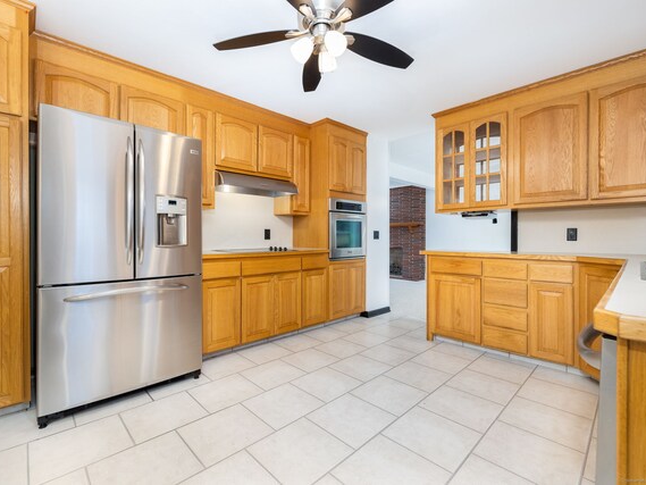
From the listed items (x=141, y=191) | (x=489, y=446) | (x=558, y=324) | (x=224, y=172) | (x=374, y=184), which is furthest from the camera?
(x=374, y=184)

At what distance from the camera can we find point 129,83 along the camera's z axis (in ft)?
8.05

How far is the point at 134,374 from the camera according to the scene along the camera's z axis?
2026 millimetres

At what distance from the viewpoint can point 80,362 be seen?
183cm

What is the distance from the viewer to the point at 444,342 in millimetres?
3192

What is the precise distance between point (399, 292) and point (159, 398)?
15.6 ft

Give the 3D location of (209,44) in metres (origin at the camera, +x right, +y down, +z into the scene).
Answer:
(-0.80, -1.39, 2.21)

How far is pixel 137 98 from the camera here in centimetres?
249

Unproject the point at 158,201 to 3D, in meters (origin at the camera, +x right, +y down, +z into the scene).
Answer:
(-1.11, -0.28, 2.10)

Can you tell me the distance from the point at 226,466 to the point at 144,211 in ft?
5.07

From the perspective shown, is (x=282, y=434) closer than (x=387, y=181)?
Yes

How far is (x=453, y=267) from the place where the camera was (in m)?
3.06

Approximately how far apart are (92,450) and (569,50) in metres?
3.84

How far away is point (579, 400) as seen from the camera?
81.7 inches

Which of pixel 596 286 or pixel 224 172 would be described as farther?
pixel 224 172

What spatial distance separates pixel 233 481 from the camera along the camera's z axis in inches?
53.4

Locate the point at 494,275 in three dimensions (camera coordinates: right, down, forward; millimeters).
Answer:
(1506, 289, 2817)

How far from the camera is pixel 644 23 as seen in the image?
6.58 ft

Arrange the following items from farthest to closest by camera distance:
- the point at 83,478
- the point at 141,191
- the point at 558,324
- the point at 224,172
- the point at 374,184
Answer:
the point at 374,184
the point at 224,172
the point at 558,324
the point at 141,191
the point at 83,478

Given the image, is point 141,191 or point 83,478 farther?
point 141,191

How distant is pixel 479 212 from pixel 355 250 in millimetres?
1438

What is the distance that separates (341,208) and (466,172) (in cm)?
138

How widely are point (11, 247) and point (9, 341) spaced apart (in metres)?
0.53
